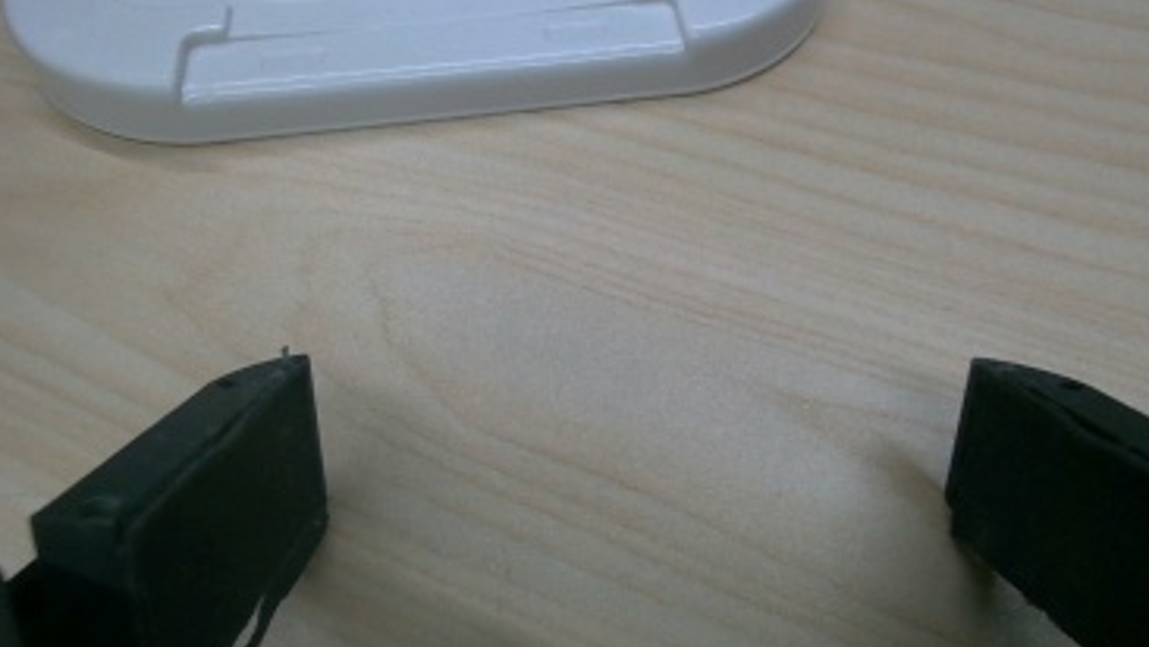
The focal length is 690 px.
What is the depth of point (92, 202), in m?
0.123
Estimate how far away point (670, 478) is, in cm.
9.9
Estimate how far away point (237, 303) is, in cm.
11.3
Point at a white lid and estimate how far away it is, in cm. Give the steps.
Pixel: (415, 32)
Edge pixels: (26, 53), (789, 53)
Apparent size = 789 - 26 = 763 px
Physical size: about 14.4 cm
Depth = focal length * physical size / apparent size = 690 * 14.4 / 763 = 13.0 cm
